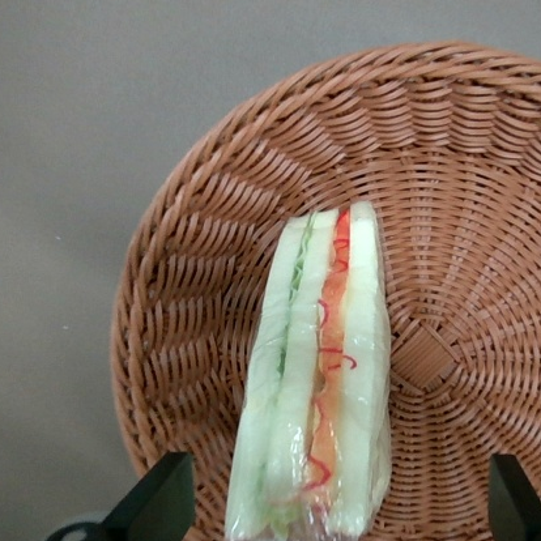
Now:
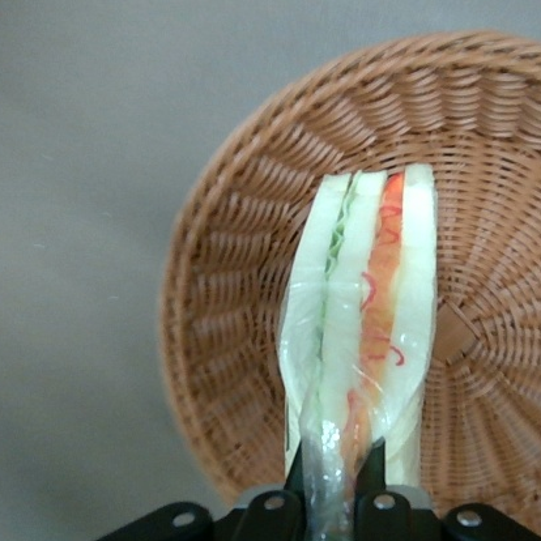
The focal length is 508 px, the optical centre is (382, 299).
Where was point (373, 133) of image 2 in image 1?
[341, 150]
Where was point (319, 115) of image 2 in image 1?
[284, 130]
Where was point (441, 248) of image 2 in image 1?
[415, 269]
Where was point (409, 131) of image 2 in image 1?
[379, 147]
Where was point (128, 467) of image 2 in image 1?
[80, 514]
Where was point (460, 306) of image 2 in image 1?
[437, 329]
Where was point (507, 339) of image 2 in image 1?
[488, 362]
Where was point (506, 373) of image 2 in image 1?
[488, 399]
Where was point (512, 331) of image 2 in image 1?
[493, 354]
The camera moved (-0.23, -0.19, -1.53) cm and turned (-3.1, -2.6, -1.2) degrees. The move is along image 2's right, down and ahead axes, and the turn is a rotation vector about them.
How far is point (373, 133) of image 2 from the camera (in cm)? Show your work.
Match in image 1: (341, 150)
Lens distortion: small
Corrected for the turn = (341, 150) rotated by (3.1, 2.6, 1.2) degrees = (367, 119)
Disparity in y = 119 - 133 = -14 px
Pixels from centre = 119 - 299 = -180 px
Depth = (focal length * move down - pixels from centre * move ahead) / disparity = (508 * (-0.19) - (-180) * (-1.53)) / (-14) = (-96.52 - 275.4) / (-14) = -371.92 / (-14) = 26.6 cm
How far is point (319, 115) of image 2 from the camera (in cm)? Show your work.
Match in image 1: (284, 130)
Lens distortion: small
Corrected for the turn = (284, 130) rotated by (3.1, 2.6, 1.2) degrees = (310, 98)
Disparity in y = 98 - 115 = -17 px
Pixels from centre = 98 - 299 = -201 px
Depth = (focal length * move down - pixels from centre * move ahead) / disparity = (508 * (-0.19) - (-201) * (-1.53)) / (-17) = (-96.52 - 307.53) / (-17) = -404.05 / (-17) = 23.8 cm
